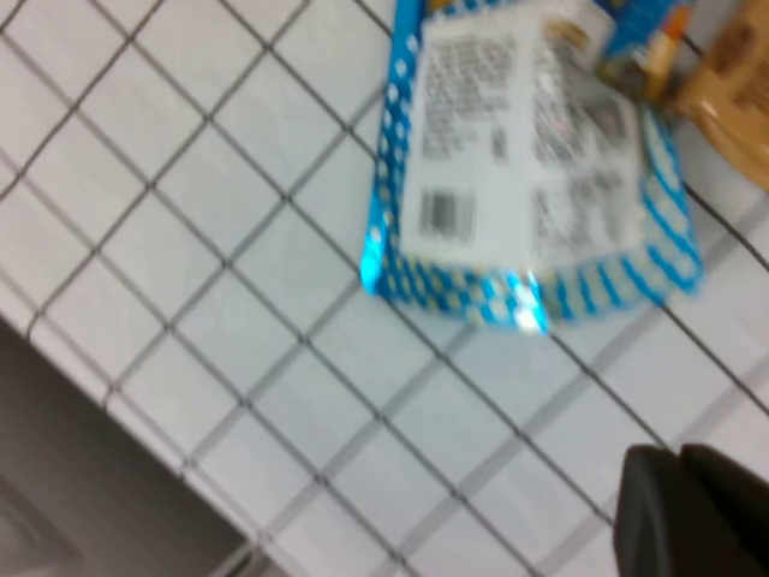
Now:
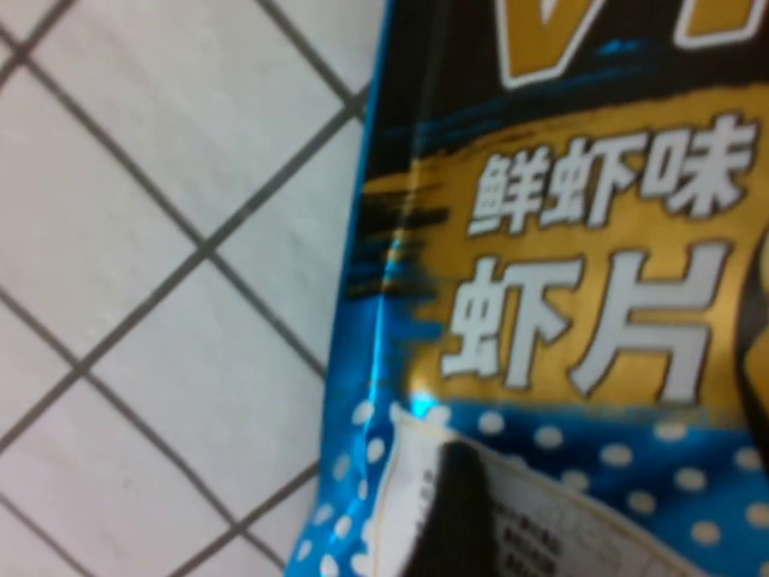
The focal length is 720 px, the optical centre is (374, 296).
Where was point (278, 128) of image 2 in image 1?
out of view
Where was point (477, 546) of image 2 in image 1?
on the gripper
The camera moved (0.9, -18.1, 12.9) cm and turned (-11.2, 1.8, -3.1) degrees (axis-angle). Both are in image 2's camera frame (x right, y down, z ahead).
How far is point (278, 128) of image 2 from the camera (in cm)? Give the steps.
In image 1: out of view, so can't triangulate
Estimated depth ≈ 16.5 cm
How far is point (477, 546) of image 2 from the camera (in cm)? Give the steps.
In image 1: it moves with the camera, so can't triangulate
Estimated depth ≈ 8.5 cm
